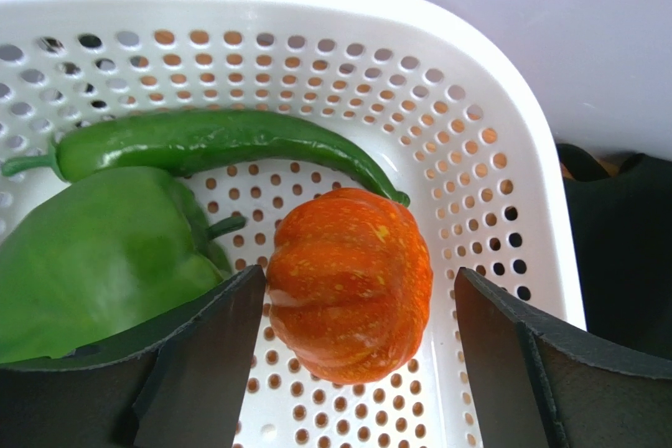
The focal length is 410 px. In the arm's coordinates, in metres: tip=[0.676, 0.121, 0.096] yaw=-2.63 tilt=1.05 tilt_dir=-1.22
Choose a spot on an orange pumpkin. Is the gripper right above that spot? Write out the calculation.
Orange pumpkin: at (348, 268)
Going straight down, the gripper lands at: (359, 279)
Gap right in the image ≈ -0.007 m
Gap up in the image ≈ 0.003 m
Image right, in the arm's axes = (cos(yaw), sin(yaw)) = (cos(-2.63), sin(-2.63)) = (-0.872, -0.490)
Image up, in the arm's axes = (-sin(yaw), cos(yaw)) = (0.490, -0.872)
Move = gap right × image right + gap up × image up = -0.007 × (-0.872, -0.490) + 0.003 × (0.490, -0.872) = (0.008, 0.001) m
New position = tip + move = (0.676, 0.121) + (0.008, 0.001) = (0.684, 0.122) m
Distance to move = √(0.008² + 0.001²) = 0.008 m
Lined up (within 0.02 m)? 0.008 < 0.02, so yes
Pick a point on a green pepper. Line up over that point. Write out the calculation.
Green pepper: at (188, 142)
Going straight down, the gripper lands at: (359, 279)
Gap right in the image ≈ -0.067 m
Gap up in the image ≈ 0.056 m
Image right, in the arm's axes = (cos(yaw), sin(yaw)) = (cos(-2.63), sin(-2.63)) = (-0.872, -0.490)
Image up, in the arm's axes = (-sin(yaw), cos(yaw)) = (0.490, -0.872)
Move = gap right × image right + gap up × image up = -0.067 × (-0.872, -0.490) + 0.056 × (0.490, -0.872) = (0.086, -0.016) m
New position = tip + move = (0.676, 0.121) + (0.086, -0.016) = (0.762, 0.105) m
Distance to move = √(0.086² + (-0.016)²) = 0.087 m
Already lined up (within 0.02 m)? 0.087 ≥ 0.02, so no
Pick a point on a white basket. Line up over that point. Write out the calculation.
White basket: at (376, 67)
Going straight down, the gripper lands at: (359, 279)
Gap right in the image ≈ 0.006 m
Gap up in the image ≈ 0.085 m
Image right, in the arm's axes = (cos(yaw), sin(yaw)) = (cos(-2.63), sin(-2.63)) = (-0.872, -0.490)
Image up, in the arm's axes = (-sin(yaw), cos(yaw)) = (0.490, -0.872)
Move = gap right × image right + gap up × image up = 0.006 × (-0.872, -0.490) + 0.085 × (0.490, -0.872) = (0.036, -0.077) m
New position = tip + move = (0.676, 0.121) + (0.036, -0.077) = (0.712, 0.044) m
Distance to move = √(0.036² + (-0.077)²) = 0.085 m
Already lined up (within 0.02 m)? 0.085 ≥ 0.02, so no
